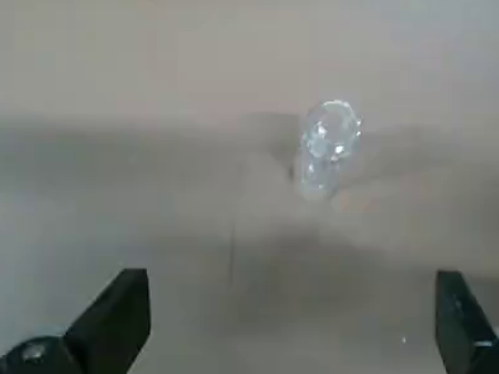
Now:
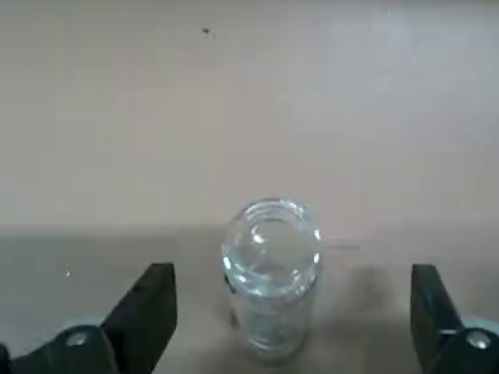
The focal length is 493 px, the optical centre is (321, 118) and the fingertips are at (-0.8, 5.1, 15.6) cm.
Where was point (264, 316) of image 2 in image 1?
[314, 170]
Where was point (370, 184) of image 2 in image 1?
[392, 96]
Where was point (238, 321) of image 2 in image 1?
[294, 173]
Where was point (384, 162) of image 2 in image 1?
[402, 82]
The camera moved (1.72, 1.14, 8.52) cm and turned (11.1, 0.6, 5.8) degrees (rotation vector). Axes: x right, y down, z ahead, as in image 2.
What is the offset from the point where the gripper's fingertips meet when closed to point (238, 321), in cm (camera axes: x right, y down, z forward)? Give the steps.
Same point in image 1: (294, 173)
Lens distortion: small
Without the rotation = (294, 173) rotated by (-11.1, -0.6, -5.8) degrees = (298, 276)
Disparity in x = 298 − 238 = 60 px
Pixels from centre = 298 − 321 = -23 px
Depth = (focal length × move right − pixels from centre × move ahead) / disparity = (493 × 1.72 − (-23) × 8.52) / 60 = (847.96 − (-195.96)) / 60 = 1043.92 / 60 = 17.4 cm
Right of the camera = (x − centre x) × depth / focal length = (238 − 321) × 17.4 / 493 = -2.9 cm
Down from the camera = (y − centre y) × depth / focal length = (321 − 118) × 17.4 / 493 = 7.2 cm
Offset = (right, down, depth) − fingertips = (-2.9, 7.2, 17.4) − (-0.8, 5.1, 15.6) = (-2.1, 2.1, 1.8) cm
Would the fingertips close on that exact spot? no
